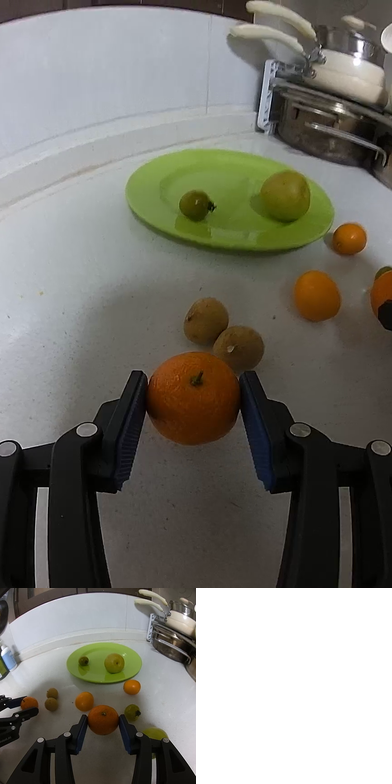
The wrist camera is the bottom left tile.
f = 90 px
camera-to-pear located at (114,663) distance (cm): 20.0
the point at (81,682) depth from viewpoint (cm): 22.2
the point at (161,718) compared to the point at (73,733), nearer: point at (73,733)
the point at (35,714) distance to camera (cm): 13.9
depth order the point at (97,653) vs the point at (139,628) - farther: point at (139,628)
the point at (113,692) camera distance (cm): 19.6
